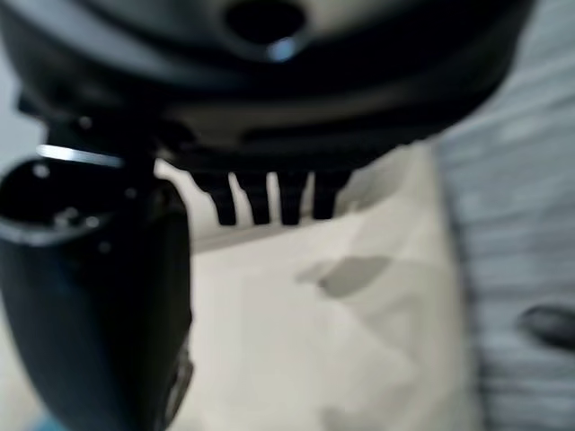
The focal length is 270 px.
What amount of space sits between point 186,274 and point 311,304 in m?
0.221

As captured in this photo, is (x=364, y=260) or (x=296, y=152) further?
(x=364, y=260)

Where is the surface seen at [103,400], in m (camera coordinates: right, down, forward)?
(-0.045, 0.044, 0.067)

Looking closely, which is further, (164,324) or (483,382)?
(483,382)

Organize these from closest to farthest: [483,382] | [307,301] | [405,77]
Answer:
[405,77] → [483,382] → [307,301]

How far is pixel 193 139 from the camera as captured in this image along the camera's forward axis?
0.061m

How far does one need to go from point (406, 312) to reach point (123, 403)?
216mm

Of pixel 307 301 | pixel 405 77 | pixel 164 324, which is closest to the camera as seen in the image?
pixel 405 77

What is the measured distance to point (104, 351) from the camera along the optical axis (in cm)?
6.1

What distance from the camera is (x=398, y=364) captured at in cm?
22.6

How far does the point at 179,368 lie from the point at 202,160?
64mm

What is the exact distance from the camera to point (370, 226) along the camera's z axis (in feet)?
0.849

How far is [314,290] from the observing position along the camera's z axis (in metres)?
0.284

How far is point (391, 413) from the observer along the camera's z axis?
0.726ft

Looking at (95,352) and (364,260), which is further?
(364,260)

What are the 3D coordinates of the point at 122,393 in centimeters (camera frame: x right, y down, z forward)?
(-4.1, 4.2, 6.7)

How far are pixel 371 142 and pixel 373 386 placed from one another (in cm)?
23.6

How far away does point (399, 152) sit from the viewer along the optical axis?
24.4 centimetres

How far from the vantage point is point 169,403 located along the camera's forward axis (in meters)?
0.084

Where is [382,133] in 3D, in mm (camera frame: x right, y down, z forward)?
(22, -21, 62)

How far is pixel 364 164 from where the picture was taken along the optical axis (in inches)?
3.18

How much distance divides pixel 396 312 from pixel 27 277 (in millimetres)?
240

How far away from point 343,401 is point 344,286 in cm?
10.1
